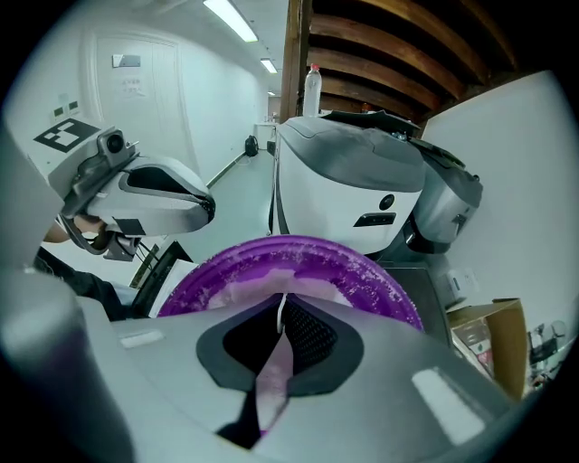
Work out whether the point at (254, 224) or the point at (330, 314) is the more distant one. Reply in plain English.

That would be the point at (254, 224).

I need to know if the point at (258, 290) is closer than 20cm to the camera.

yes

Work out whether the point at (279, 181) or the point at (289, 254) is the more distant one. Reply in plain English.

The point at (279, 181) is farther.

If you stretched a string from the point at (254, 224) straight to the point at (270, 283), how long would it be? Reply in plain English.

Straight line: 154.4cm.

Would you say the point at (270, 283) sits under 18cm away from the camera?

yes

